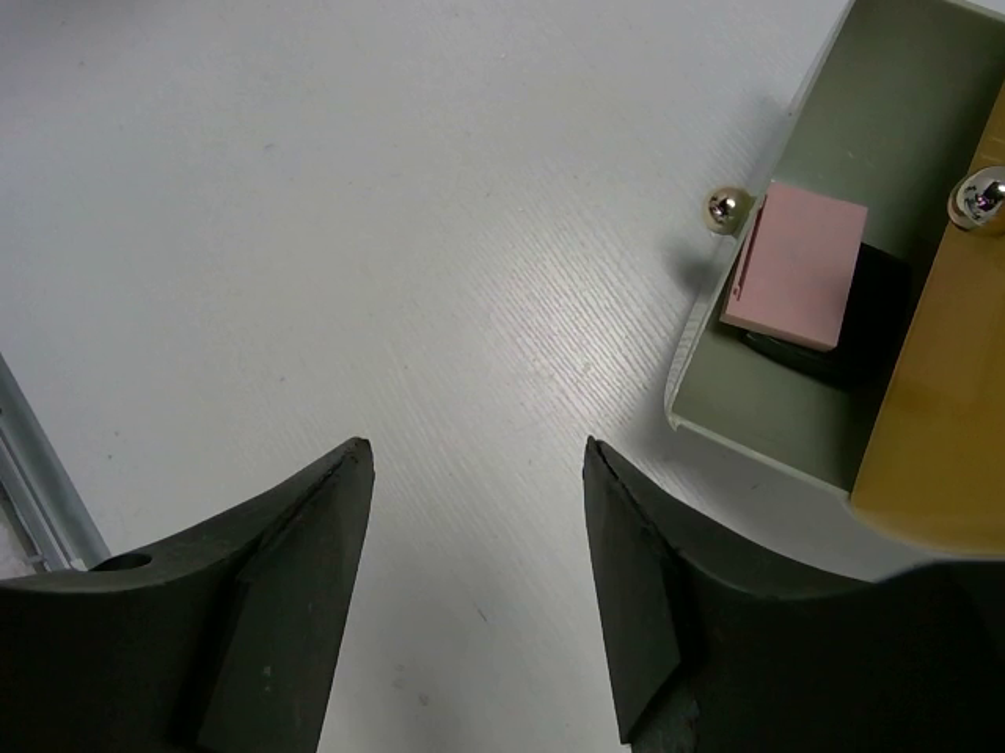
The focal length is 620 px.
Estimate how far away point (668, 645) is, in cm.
7.7
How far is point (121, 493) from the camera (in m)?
0.347
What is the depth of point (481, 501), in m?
0.332
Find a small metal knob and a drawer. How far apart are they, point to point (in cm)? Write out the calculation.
Small metal knob: at (727, 204), depth ≈ 27.9 cm
Drawer: at (888, 118), depth ≈ 28.0 cm
Offset in the image plane ≈ 8.5 cm
Depth offset = 28.0 - 27.9 = 0.1 cm
Distance = √(offset in the image plane² + depth offset²) = √(8.5² + 0.1²) = 8.5 cm
